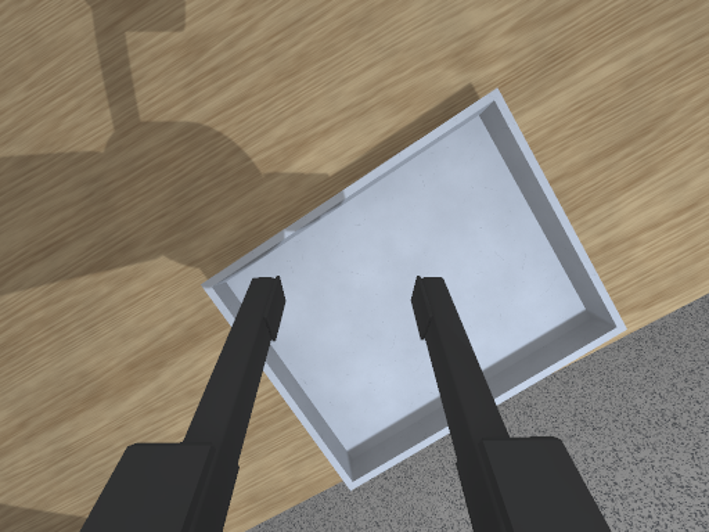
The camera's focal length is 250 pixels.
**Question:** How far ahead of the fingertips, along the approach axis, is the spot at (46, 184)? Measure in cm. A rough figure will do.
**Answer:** 15 centimeters

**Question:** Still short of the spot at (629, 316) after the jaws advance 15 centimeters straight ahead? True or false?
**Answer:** false

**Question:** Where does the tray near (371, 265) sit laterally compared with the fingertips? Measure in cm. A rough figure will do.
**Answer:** 2 centimeters to the right

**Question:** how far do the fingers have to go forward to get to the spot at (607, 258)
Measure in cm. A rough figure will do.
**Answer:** 10 centimeters

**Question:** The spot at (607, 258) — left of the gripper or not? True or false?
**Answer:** false

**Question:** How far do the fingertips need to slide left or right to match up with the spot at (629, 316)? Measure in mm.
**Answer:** 295 millimeters to the right

